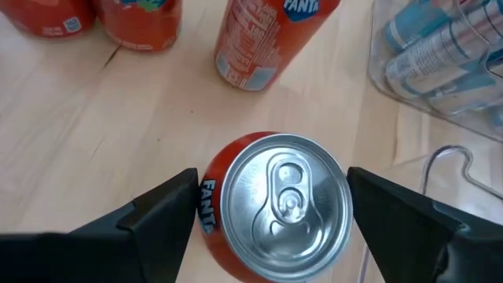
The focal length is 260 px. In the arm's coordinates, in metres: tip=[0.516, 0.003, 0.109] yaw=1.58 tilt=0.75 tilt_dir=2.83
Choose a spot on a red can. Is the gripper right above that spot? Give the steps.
Red can: at (274, 206)
Spot straight below the gripper: (272, 184)
Gap right in the picture ≈ -0.007 m
Gap up in the picture ≈ -0.010 m
Picture right, in the arm's axes = (cos(yaw), sin(yaw)) = (cos(1.58), sin(1.58)) = (-0.009, 1.000)
Picture up, in the arm's axes = (-sin(yaw), cos(yaw)) = (-1.000, -0.009)
Move = gap right · picture right + gap up · picture up = -0.007 · (-0.009, 1.000) + (-0.010) · (-1.000, -0.009) = (0.010, -0.007) m
New position = tip + move = (0.516, 0.003) + (0.010, -0.007) = (0.526, -0.004) m
Distance to move = √(0.010² + (-0.007)²) = 0.012 m
Lined up (within 0.02 m)? 0.012 < 0.02, so yes
